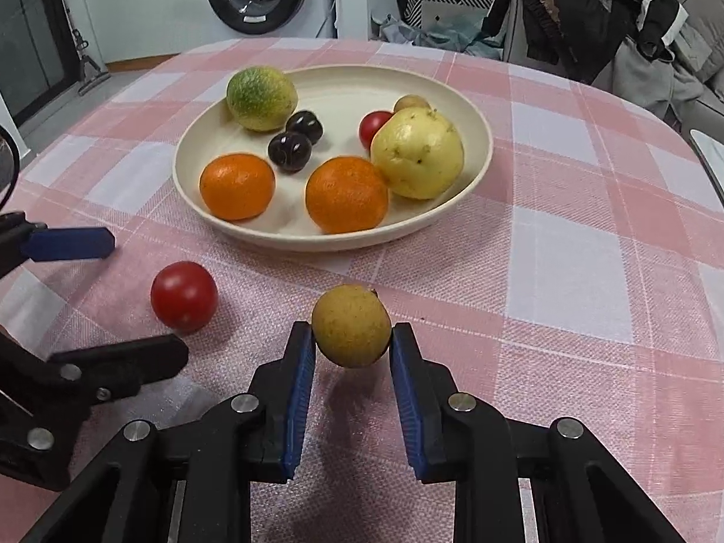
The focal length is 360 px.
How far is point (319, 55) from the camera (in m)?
0.361
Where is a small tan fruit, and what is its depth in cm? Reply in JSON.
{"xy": [351, 324], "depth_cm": 10.6}
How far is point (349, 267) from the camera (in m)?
0.167
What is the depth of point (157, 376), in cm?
11.0
